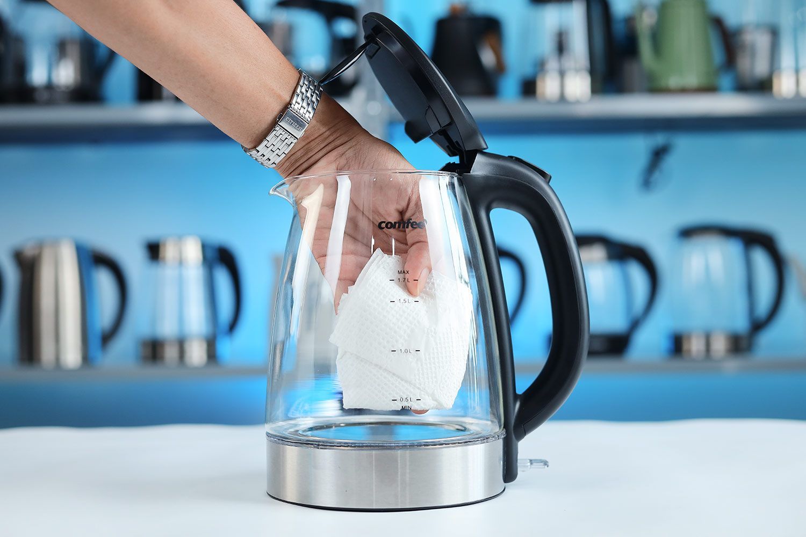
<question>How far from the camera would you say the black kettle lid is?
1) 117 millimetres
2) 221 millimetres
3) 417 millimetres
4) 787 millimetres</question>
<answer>4) 787 millimetres</answer>
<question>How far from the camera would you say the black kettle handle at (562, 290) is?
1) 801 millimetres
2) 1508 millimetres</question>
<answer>1) 801 millimetres</answer>
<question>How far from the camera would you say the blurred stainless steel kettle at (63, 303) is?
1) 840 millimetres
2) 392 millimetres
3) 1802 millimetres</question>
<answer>3) 1802 millimetres</answer>
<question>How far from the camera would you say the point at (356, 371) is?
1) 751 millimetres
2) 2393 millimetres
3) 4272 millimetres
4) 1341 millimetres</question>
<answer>1) 751 millimetres</answer>
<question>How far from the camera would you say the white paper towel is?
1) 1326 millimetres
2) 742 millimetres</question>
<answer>2) 742 millimetres</answer>
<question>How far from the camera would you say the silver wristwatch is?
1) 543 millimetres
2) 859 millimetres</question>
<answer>2) 859 millimetres</answer>
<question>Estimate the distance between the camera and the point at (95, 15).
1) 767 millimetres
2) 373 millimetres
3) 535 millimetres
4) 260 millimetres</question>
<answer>1) 767 millimetres</answer>
